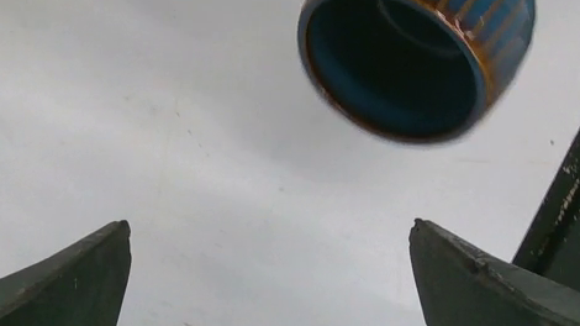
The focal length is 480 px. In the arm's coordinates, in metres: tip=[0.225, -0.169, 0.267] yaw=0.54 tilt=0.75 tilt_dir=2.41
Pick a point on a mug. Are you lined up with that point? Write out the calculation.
Mug: pixel (415, 40)
Spot straight below the gripper: (357, 142)
Gap right in the picture ≈ 0.041 m
Gap up in the picture ≈ 0.064 m
Picture right, in the arm's axes = (cos(yaw), sin(yaw)) = (cos(0.54), sin(0.54)) = (0.858, 0.514)
Picture up, in the arm's axes = (-sin(yaw), cos(yaw)) = (-0.514, 0.858)
Move = gap right * picture right + gap up * picture up = 0.041 * (0.858, 0.514) + 0.064 * (-0.514, 0.858) = (0.002, 0.076) m
Target = tip + move = (0.225, -0.169) + (0.002, 0.076) = (0.227, -0.093) m
Length of the move = sqrt(0.002^2 + 0.076^2) = 0.076 m
Lined up (within 0.02 m)? 0.076 >= 0.02, so no
